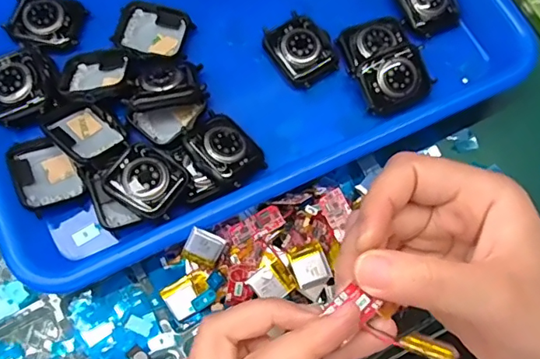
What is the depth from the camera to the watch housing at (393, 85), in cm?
31.0
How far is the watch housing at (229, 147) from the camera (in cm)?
29.1
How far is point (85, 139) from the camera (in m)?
0.281
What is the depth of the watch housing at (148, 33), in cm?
31.6
